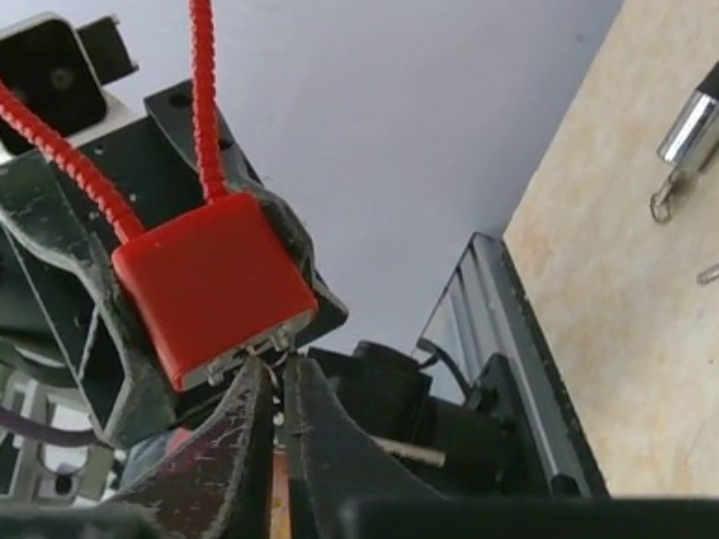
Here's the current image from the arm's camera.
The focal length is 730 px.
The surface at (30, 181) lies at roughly 22.2 centimeters from the camera.
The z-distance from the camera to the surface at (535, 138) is 72.6 centimeters.
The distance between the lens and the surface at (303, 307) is 15.2 centimeters.
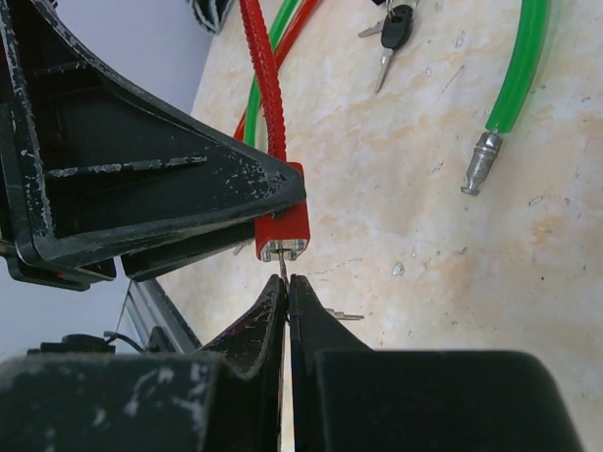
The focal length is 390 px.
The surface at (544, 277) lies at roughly 17.0 centimeters from the camera.
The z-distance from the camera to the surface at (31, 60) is 12.1 centimeters.
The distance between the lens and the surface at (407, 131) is 25.4 centimeters.
